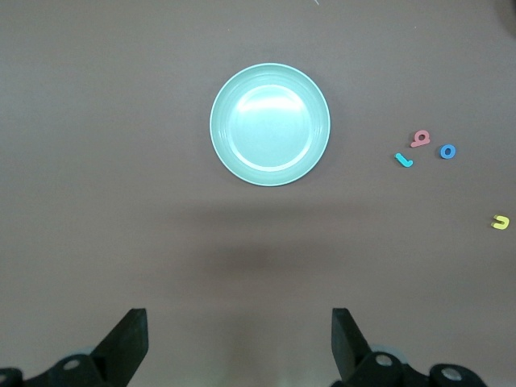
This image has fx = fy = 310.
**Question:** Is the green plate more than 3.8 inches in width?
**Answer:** yes

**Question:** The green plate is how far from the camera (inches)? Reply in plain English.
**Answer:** Around 20.8 inches.

